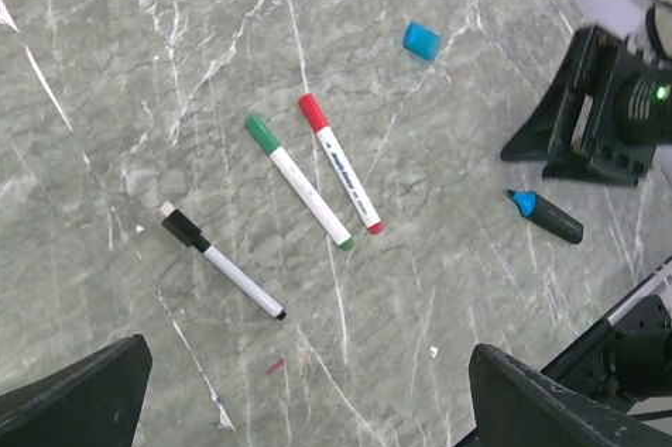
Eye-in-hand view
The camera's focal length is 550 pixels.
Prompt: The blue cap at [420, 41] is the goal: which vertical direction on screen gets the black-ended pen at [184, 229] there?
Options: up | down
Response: up

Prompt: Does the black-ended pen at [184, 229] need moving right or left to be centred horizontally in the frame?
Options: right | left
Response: right

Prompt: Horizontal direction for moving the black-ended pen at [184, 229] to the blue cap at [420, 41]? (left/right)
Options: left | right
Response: right

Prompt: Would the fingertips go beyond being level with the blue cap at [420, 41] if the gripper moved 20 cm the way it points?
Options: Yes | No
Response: No

